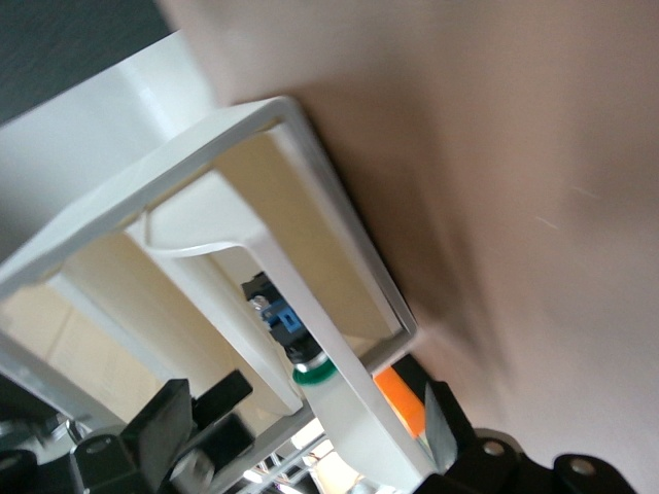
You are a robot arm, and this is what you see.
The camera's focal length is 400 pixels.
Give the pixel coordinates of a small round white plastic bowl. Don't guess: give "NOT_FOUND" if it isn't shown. NOT_FOUND
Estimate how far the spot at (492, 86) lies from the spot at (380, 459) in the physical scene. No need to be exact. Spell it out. twenty-nine centimetres
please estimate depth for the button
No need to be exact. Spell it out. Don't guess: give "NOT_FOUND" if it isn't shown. thirty-four centimetres
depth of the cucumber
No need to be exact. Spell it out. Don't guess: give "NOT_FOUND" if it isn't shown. NOT_FOUND
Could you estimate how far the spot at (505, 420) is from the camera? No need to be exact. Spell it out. thirty-five centimetres
